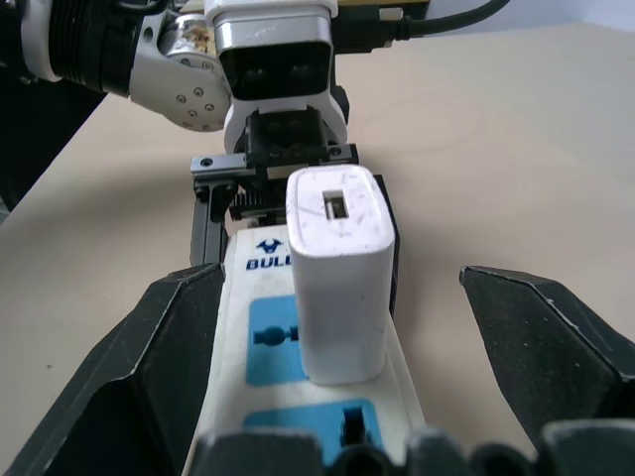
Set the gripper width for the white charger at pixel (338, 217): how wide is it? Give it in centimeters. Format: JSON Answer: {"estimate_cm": 2.4}
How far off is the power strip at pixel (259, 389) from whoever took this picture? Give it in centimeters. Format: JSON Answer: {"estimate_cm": 11.2}
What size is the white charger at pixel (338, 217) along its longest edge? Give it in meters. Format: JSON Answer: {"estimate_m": 0.062}
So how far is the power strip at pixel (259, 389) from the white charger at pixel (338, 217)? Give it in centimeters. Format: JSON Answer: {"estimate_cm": 5.4}
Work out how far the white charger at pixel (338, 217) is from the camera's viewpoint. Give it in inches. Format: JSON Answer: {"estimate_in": 4.0}
